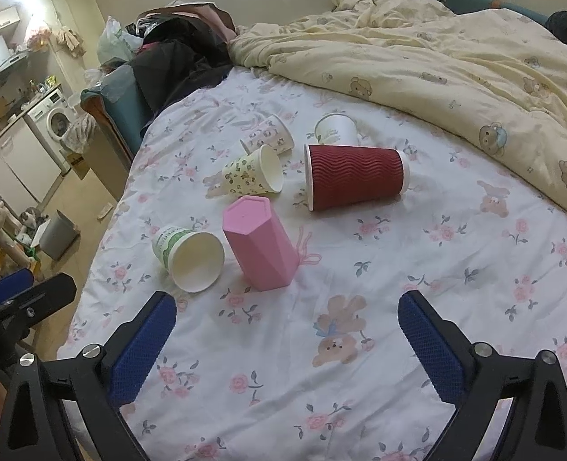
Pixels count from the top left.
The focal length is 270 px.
Now determine: the spot at pixel <430, 129> or the spot at pixel <423, 402>, which is farther from the camera?
Answer: spot at pixel <430, 129>
Please tell me the depth of the spot at pixel <404, 270> as seen from the camera. Answer in cm. Just the number.
Answer: 26.9
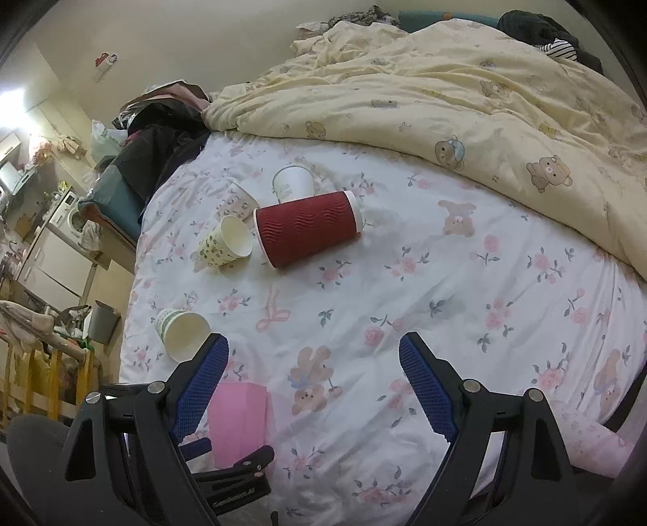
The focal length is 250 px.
Now determine: the spot at pixel <165, 85> or the spot at pixel <451, 106>, which is farther from the camera?
Answer: spot at pixel <165, 85>
Please tell me the depth of the spot at pixel <409, 285> as seen from the camera. Answer in cm. Just the number.
Answer: 26.2
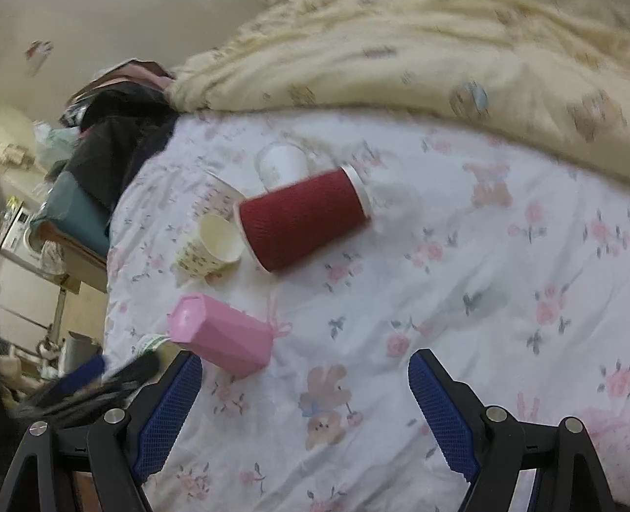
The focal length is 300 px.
Now determine: the spot at pixel <526, 166> or the spot at pixel <550, 260>, which is farther from the camera?
Answer: spot at pixel <526, 166>
Please tell me the depth of the spot at pixel <299, 431> as seen from the camera. Answer in cm. Just the number.
Answer: 23.3
